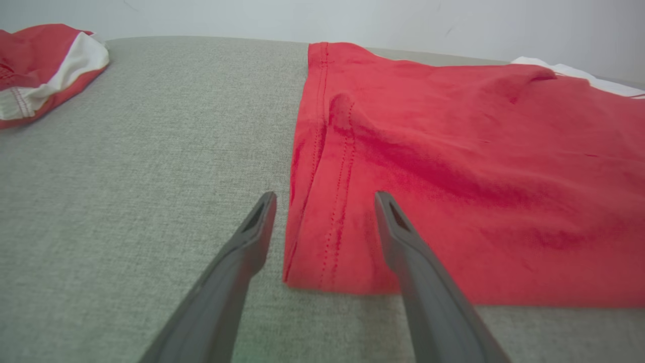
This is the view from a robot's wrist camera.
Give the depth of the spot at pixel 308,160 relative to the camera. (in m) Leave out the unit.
0.145
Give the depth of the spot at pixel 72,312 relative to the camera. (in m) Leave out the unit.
0.096
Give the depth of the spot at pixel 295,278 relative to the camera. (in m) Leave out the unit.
0.107
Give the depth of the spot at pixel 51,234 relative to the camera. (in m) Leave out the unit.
0.115
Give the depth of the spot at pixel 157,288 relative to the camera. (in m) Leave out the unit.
0.104
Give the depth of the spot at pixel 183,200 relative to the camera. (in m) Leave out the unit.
0.130
